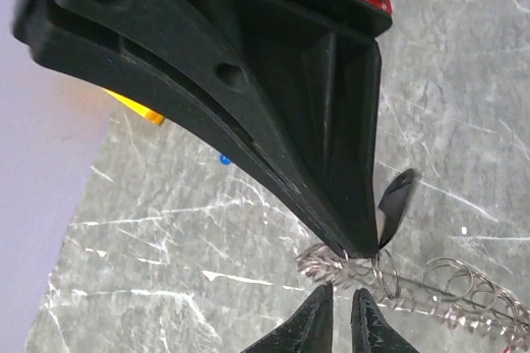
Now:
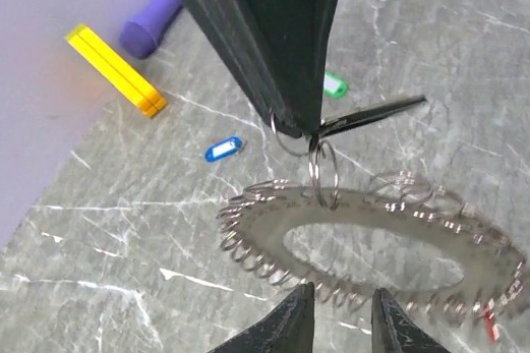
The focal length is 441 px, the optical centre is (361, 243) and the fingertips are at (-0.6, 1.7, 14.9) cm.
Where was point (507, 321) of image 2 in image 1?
[514, 287]
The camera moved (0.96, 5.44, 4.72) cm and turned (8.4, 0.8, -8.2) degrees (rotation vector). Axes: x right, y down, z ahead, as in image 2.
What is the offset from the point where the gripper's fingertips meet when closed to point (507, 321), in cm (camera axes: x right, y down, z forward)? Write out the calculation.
In image 1: (514, 287)
Lens distortion: small
With the camera's turn undone = (514, 287) rotated by (-8.4, -0.8, 8.2) degrees = (499, 375)
Disparity in y = 375 - 321 = 54 px
Pixels from centre = 375 - 243 = 132 px
Depth = (focal length · move down - pixels from centre · move ahead) / disparity = (441 · 5.44 - 132 · 4.72) / 54 = (2399.04 - 623.04) / 54 = 1776 / 54 = 32.9 cm
Right of the camera = (x - centre x) · depth / focal length = (507 - 361) · 32.9 / 441 = 10.9 cm
Down from the camera = (y - centre y) · depth / focal length = (321 - 243) · 32.9 / 441 = 5.8 cm
Offset = (right, down, depth) - fingertips = (10.9, 5.8, 32.9) - (-0.6, 1.7, 14.9) = (11.5, 4.1, 18.0) cm
Would closing now pinch that exact spot? no
